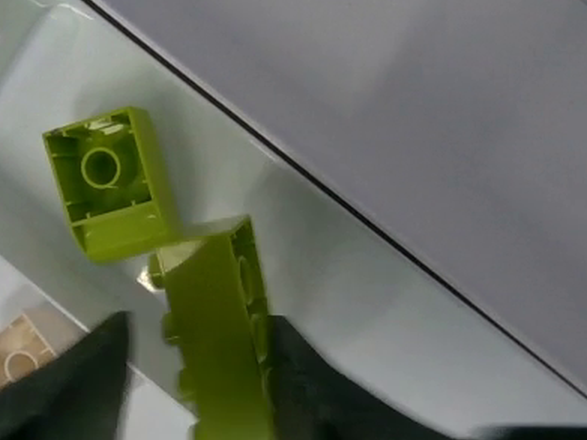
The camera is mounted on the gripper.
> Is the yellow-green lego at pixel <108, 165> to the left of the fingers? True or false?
True.
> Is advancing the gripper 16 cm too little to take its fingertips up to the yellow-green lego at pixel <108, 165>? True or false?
False.
